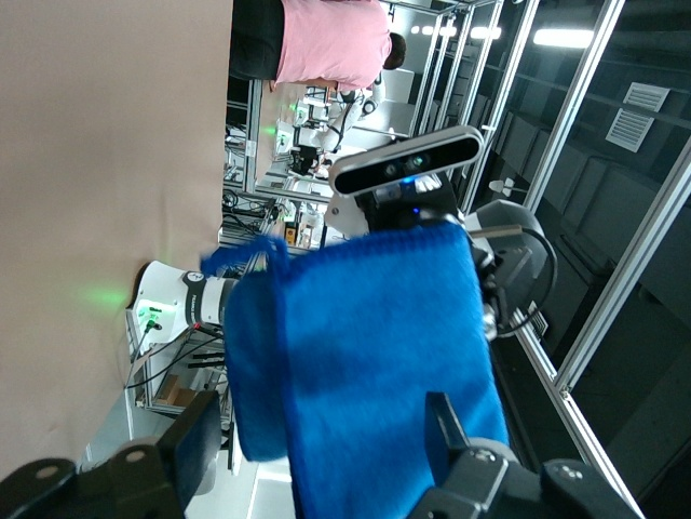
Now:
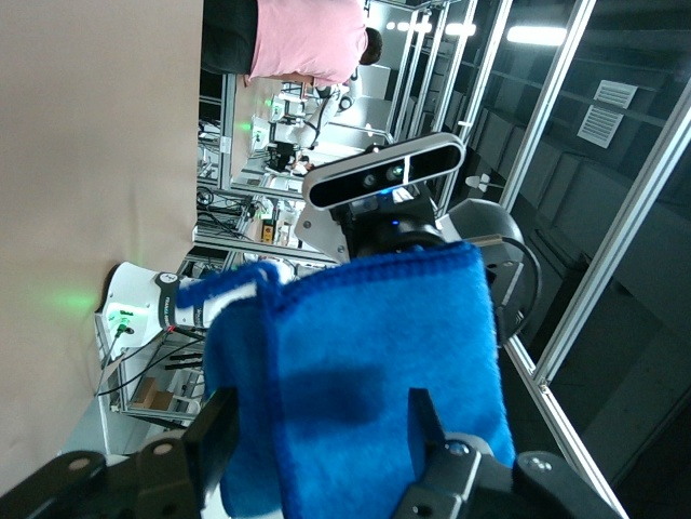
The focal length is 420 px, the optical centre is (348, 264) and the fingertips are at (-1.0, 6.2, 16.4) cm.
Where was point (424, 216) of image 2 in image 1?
[446, 206]
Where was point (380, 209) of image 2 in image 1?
[403, 198]
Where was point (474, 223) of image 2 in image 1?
[496, 218]
